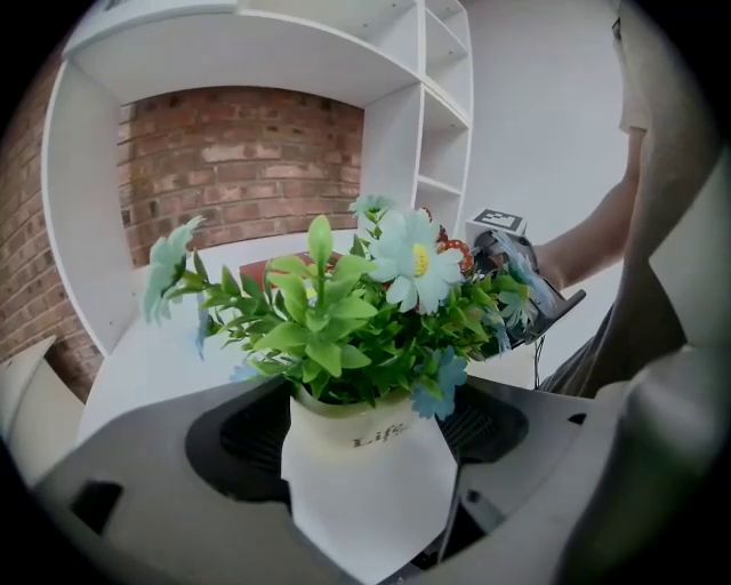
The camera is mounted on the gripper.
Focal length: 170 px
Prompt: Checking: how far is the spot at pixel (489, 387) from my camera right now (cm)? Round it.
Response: 7

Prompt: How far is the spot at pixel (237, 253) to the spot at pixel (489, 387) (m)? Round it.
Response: 0.55

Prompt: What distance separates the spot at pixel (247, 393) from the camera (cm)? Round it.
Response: 7

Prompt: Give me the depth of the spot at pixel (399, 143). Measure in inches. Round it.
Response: 15

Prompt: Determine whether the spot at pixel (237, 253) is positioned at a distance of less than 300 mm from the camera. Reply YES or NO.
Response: NO

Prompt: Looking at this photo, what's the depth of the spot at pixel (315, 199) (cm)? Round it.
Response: 55

